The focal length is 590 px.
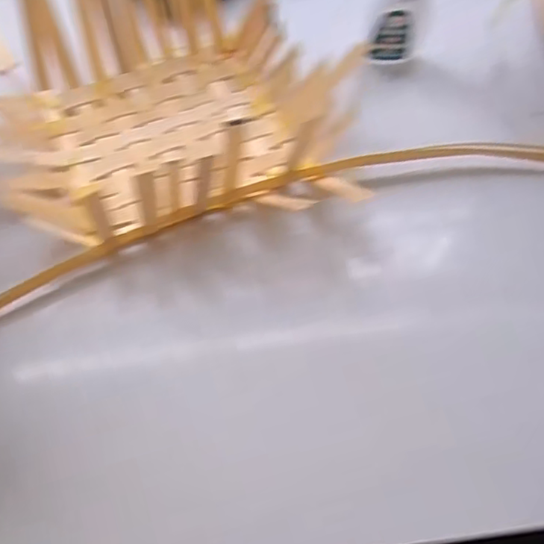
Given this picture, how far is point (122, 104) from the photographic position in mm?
307

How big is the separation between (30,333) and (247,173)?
0.13 m

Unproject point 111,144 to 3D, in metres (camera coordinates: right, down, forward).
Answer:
(-0.081, -0.064, 0.295)

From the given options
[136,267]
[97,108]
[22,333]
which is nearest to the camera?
[22,333]

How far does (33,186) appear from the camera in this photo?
0.27 meters

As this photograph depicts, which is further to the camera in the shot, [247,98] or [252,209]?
[247,98]

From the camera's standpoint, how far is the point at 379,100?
0.32 metres

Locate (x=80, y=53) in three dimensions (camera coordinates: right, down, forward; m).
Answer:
(-0.098, -0.111, 0.300)

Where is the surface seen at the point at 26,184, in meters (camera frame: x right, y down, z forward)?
(-0.114, -0.040, 0.267)

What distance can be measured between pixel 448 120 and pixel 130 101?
0.538ft

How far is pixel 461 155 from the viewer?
29.2 cm

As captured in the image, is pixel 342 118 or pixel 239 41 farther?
pixel 239 41

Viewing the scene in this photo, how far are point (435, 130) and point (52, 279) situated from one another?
0.668 ft

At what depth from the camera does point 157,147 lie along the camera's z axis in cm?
29.6

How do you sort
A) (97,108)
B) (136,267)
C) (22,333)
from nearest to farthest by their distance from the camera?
(22,333)
(136,267)
(97,108)

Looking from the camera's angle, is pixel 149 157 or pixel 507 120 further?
pixel 507 120

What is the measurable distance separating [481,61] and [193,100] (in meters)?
0.15

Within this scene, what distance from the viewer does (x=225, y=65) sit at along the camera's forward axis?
322mm

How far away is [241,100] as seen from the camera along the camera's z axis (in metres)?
0.31

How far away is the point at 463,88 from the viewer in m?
0.33

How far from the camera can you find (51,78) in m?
0.30

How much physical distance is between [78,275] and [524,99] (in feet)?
0.79

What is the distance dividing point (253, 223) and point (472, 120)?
0.13 metres
